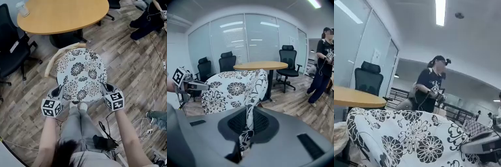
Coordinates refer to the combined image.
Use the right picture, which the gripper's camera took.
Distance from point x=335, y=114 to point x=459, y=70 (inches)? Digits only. 148
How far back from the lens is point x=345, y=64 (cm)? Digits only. 146
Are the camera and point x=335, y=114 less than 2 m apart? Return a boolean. True
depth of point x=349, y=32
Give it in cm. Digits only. 143
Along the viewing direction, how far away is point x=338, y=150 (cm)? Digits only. 18
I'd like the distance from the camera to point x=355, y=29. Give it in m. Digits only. 1.56
